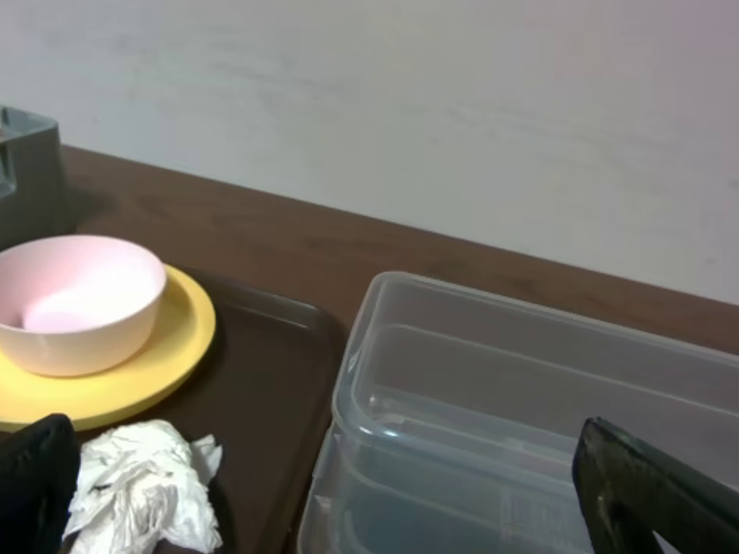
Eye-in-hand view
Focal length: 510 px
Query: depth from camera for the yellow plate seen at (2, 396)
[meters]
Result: ~0.294 meters
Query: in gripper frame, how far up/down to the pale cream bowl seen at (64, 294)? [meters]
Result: Down by 0.091 meters
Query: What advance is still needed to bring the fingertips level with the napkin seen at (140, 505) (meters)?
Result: ~0.091 meters
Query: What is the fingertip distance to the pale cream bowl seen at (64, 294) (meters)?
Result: ~0.328 meters
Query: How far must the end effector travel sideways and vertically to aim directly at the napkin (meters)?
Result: Left by 0.082 meters, then down by 0.116 meters
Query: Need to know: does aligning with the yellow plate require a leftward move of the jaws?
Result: Yes
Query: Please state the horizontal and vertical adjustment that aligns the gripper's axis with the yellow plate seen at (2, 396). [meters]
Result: Left by 0.188 meters, then down by 0.115 meters
